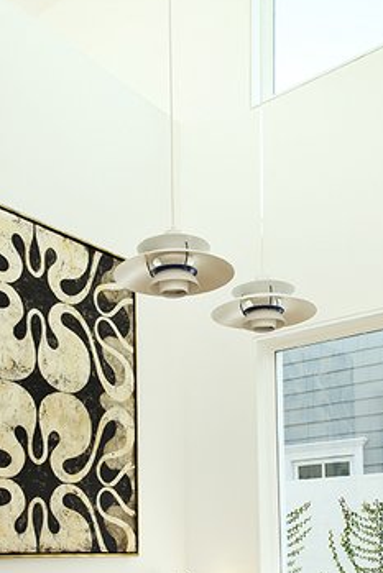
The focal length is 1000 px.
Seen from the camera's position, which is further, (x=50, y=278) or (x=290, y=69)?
(x=290, y=69)

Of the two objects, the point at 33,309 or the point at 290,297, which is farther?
the point at 33,309

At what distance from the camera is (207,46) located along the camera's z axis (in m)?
7.50

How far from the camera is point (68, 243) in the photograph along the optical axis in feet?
20.0

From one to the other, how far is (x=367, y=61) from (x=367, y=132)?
475 millimetres

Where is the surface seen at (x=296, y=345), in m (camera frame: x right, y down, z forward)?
(0.70, 0.40, 6.69)

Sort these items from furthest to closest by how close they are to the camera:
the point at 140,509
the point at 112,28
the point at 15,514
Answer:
the point at 112,28, the point at 140,509, the point at 15,514

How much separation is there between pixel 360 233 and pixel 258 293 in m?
2.32

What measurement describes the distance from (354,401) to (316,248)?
101 centimetres

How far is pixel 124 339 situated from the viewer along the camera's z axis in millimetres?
6453

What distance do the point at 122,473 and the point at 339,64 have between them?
2994 millimetres

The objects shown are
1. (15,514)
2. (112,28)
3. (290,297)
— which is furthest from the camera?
(112,28)

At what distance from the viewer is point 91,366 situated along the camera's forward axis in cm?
611

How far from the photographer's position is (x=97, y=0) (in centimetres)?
806

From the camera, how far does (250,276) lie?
22.2ft

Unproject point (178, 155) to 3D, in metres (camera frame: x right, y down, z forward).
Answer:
(-0.10, -0.97, 7.43)

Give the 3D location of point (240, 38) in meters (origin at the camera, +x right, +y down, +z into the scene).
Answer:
(0.35, -1.78, 7.30)

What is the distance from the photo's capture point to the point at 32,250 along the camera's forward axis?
580 centimetres

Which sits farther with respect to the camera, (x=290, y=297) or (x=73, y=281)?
(x=73, y=281)

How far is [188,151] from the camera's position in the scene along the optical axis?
24.3 feet

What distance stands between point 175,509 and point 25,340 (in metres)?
1.86

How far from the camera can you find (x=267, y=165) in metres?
6.92

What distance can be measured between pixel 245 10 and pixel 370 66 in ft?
4.17
